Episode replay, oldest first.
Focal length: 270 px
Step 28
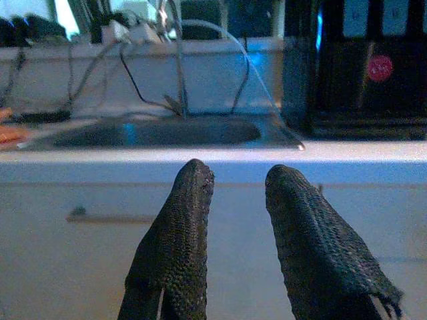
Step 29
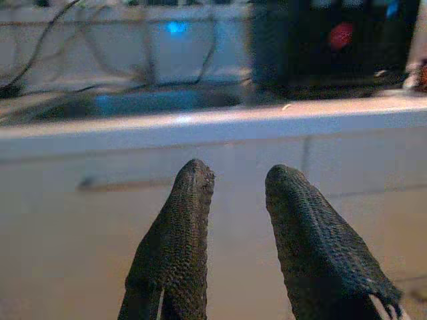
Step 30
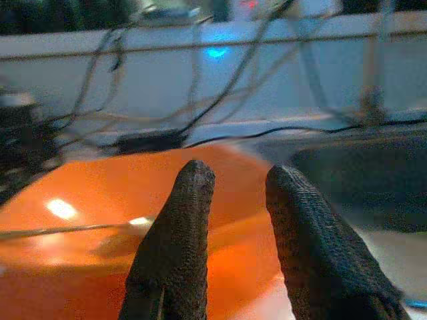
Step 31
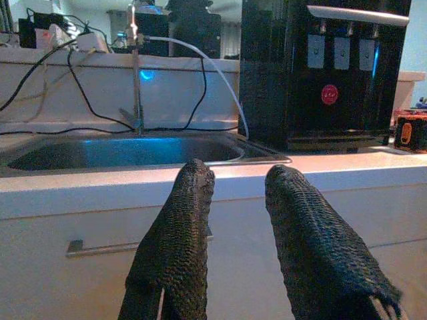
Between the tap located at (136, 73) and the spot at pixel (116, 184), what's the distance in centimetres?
About 49.5 centimeters
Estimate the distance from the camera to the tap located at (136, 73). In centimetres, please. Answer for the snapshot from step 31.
About 73.9 centimeters
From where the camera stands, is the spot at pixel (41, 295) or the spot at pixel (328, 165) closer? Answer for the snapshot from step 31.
The spot at pixel (41, 295)
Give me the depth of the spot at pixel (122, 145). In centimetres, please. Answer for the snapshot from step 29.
About 38.5 centimeters
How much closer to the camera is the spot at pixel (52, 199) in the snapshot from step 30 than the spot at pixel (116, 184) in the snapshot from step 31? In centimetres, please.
12.3 centimeters
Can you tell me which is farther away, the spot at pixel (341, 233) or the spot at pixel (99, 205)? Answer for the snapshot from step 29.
The spot at pixel (99, 205)
